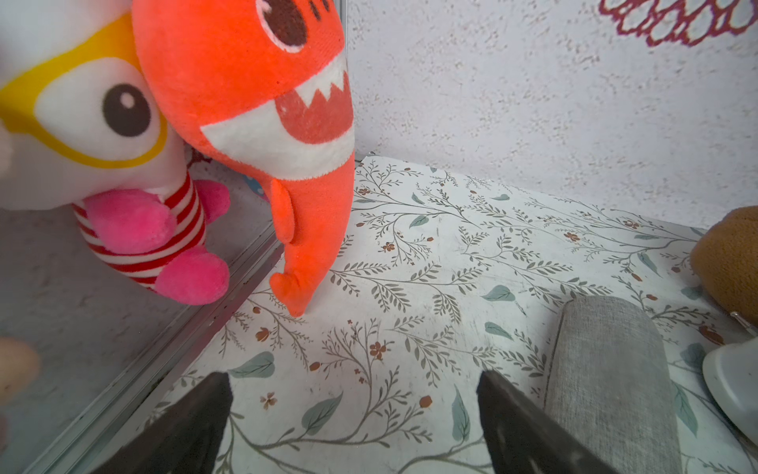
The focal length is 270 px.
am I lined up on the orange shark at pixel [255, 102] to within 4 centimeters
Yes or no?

No

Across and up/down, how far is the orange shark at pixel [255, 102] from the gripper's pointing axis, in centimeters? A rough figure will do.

5 centimeters left / 8 centimeters up

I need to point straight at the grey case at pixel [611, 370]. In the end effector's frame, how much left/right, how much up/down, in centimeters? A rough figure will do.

16 centimeters right / 6 centimeters down

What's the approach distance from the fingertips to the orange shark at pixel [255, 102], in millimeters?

About 69 millimeters

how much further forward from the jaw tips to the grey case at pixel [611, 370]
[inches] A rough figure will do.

About 2 inches

